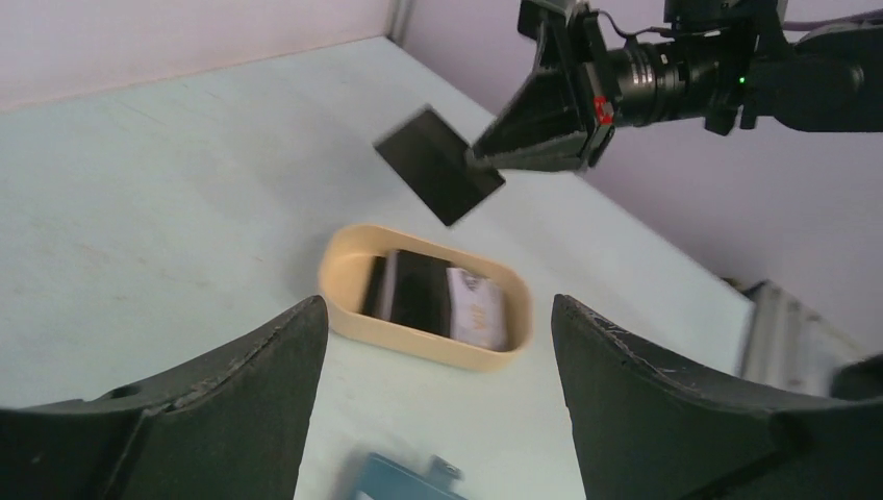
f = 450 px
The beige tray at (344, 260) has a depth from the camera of 412 mm.
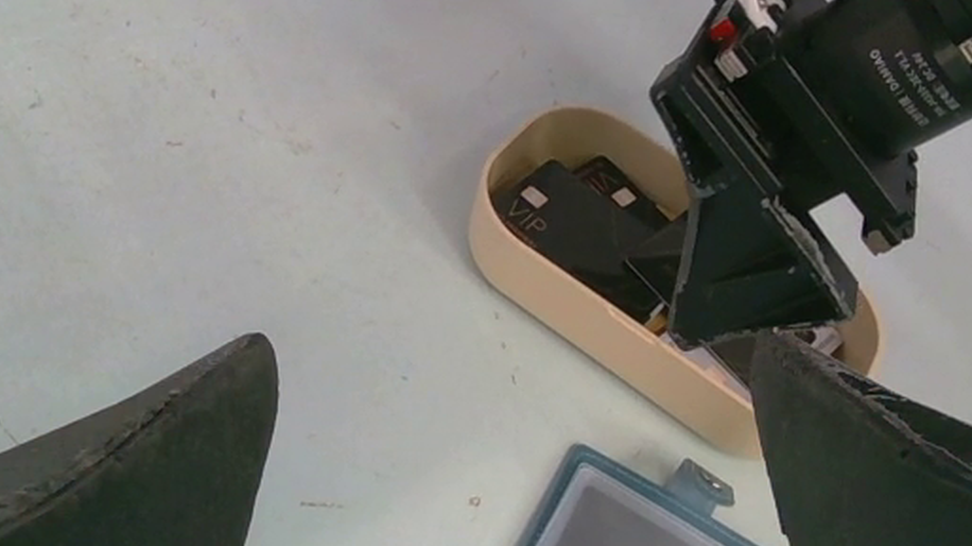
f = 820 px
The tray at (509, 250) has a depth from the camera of 341 mm.
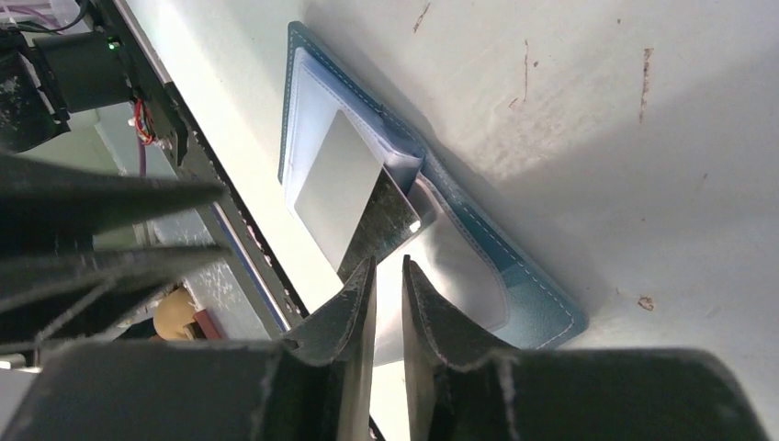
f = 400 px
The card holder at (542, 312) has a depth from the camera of 125 mm.
